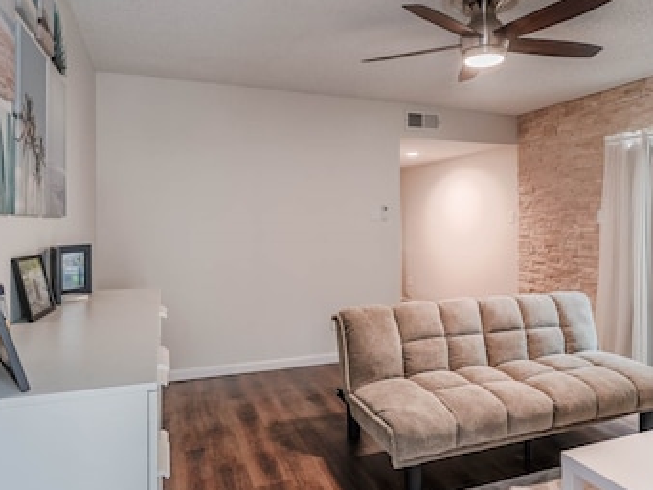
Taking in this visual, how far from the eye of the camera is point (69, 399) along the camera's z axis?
1217mm

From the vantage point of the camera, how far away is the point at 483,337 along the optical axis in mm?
3192

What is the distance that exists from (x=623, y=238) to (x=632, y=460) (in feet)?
8.64

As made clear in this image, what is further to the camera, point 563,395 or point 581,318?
point 581,318

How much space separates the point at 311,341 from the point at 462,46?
123 inches

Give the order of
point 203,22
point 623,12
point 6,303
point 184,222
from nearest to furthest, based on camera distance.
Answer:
1. point 6,303
2. point 623,12
3. point 203,22
4. point 184,222

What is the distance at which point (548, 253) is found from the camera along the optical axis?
4.98 meters

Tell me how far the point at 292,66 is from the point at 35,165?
7.03 feet

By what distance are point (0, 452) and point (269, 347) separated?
141 inches

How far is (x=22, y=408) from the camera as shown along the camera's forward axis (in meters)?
1.19

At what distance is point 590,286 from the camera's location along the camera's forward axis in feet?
14.6

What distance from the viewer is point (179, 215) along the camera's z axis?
448cm

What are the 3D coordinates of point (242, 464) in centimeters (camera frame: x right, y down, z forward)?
(-43, 119, 298)

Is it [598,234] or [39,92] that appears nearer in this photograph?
[39,92]

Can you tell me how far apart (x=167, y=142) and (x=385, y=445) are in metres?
3.09

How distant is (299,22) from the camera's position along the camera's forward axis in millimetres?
2981

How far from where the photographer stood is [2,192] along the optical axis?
1811 mm

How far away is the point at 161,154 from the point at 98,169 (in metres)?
0.47

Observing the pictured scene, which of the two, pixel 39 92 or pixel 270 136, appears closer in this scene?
pixel 39 92

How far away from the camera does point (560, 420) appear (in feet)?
8.57

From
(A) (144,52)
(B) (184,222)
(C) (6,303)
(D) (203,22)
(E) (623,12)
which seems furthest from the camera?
(B) (184,222)

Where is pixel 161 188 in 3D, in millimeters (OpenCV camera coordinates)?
(-1310, -484, 4419)

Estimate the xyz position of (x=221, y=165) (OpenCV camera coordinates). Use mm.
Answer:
(-867, -701, 4533)
